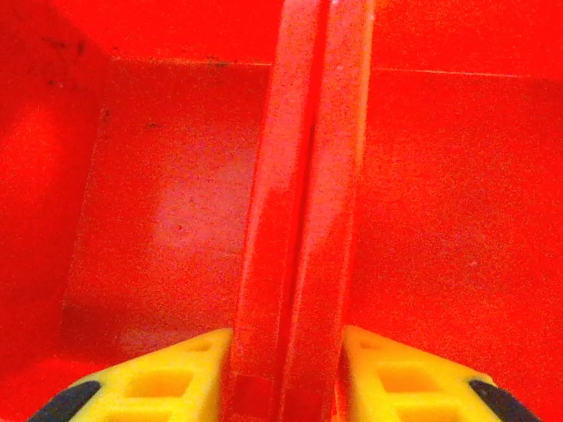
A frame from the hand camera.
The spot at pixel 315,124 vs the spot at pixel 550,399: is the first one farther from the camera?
No
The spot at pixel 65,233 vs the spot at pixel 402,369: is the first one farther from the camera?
Yes
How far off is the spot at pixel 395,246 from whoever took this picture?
About 0.133 m
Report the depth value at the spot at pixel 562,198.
About 0.128 m
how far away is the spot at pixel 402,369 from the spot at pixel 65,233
About 0.139 m
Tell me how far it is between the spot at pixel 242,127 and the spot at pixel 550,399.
About 0.153 m
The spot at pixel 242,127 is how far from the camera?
About 0.144 m
